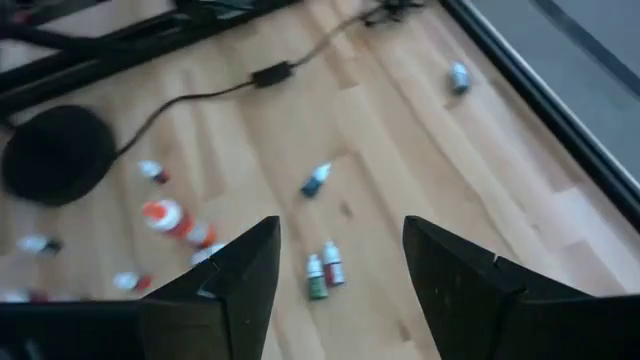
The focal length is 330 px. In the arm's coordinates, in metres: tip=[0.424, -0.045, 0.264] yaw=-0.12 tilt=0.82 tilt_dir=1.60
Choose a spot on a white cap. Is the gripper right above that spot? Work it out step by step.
White cap: pixel (125, 280)
Where the gripper would land: (368, 303)
Gap right in the picture ≈ -0.260 m
Gap up in the picture ≈ 0.022 m
Picture right, in the arm's axes = (cos(yaw), sin(yaw)) = (cos(-0.12), sin(-0.12)) = (0.993, -0.120)
Picture up, in the arm's axes = (-sin(yaw), cos(yaw)) = (0.120, 0.993)
Move = gap right · picture right + gap up · picture up = -0.260 · (0.993, -0.120) + 0.022 · (0.120, 0.993) = (-0.256, 0.053) m
New position = tip + move = (0.424, -0.045) + (-0.256, 0.053) = (0.168, 0.008) m
Distance to move = √((-0.256)² + 0.053²) = 0.261 m
Lined up (within 0.02 m)? 0.261 ≥ 0.02, so no
